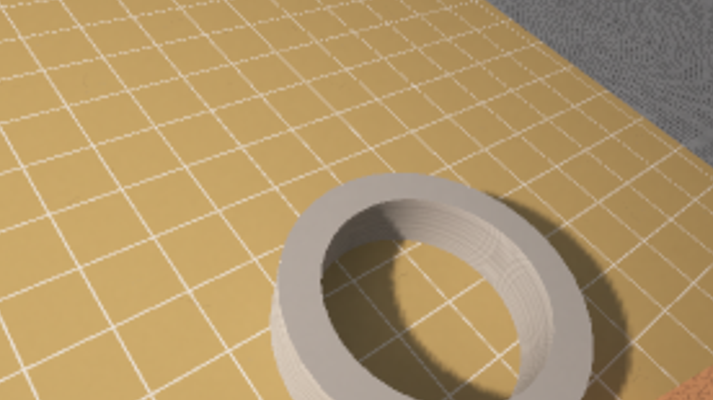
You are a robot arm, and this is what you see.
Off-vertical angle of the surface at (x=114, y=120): 90°
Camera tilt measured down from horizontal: 47°
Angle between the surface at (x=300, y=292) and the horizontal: 0°
